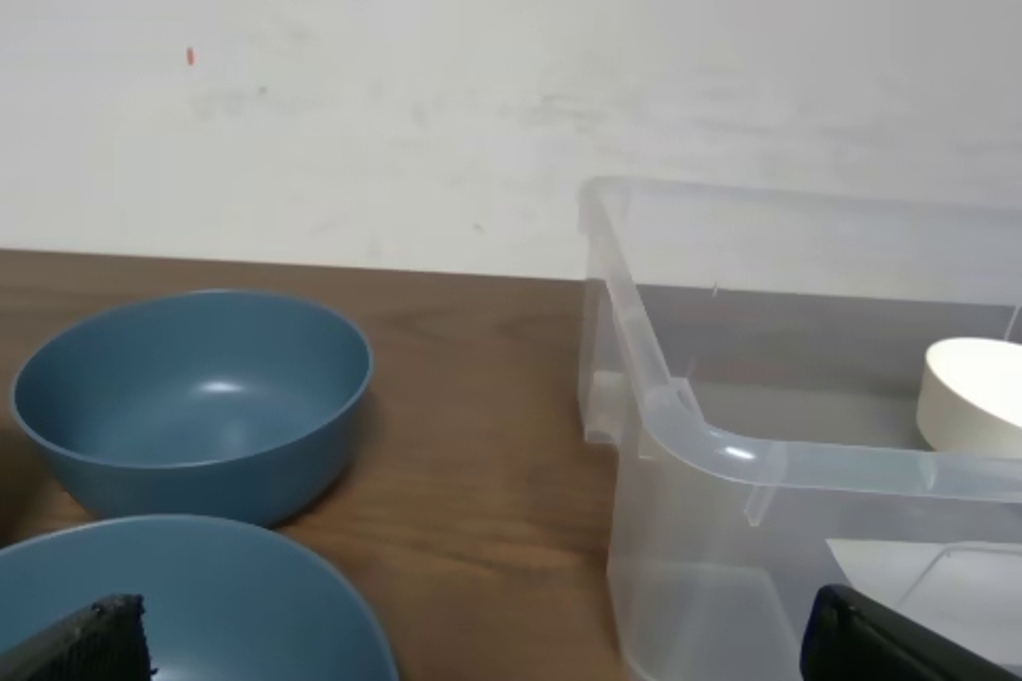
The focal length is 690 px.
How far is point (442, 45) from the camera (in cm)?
50.9
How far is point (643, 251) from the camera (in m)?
0.425
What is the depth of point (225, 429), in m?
0.393
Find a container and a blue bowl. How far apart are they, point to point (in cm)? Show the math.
Container: pixel (777, 298), depth ≈ 43.9 cm
Blue bowl: pixel (187, 399), depth ≈ 40.1 cm
Difference in the image plane ≈ 36.7 cm
Depth difference = 43.9 − 40.1 = 3.8 cm
Straight-line distance = √(difference in the image plane² + depth difference²) = √(36.7² + 3.8²) = 36.9 cm
